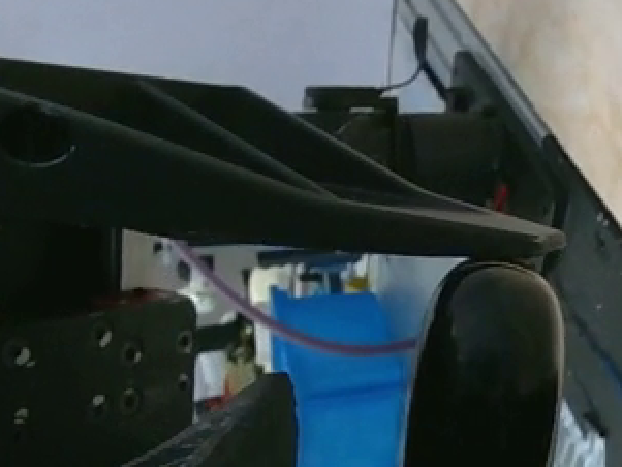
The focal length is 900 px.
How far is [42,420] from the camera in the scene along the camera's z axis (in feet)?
0.552

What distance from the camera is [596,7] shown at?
0.429m

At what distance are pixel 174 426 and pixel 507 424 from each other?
0.095 metres

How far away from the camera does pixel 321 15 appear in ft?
2.707

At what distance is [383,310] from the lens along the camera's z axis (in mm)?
900

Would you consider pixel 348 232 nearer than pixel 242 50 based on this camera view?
Yes

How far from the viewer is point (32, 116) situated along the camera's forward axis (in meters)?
0.130

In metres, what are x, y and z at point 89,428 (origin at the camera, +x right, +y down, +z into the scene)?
(-0.040, 0.037, 0.178)

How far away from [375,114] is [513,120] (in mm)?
87

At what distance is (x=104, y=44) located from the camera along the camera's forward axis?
81.5 centimetres

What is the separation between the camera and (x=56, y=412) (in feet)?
0.560

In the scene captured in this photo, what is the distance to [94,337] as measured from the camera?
17.5 cm

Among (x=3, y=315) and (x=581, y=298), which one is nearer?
(x=3, y=315)

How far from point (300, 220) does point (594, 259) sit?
1.132 feet

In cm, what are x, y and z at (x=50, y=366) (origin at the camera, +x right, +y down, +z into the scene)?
(-4.5, 2.4, 16.8)

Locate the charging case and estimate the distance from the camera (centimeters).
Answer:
(480,430), 12.1 centimeters

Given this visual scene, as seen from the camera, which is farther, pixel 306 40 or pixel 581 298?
pixel 306 40
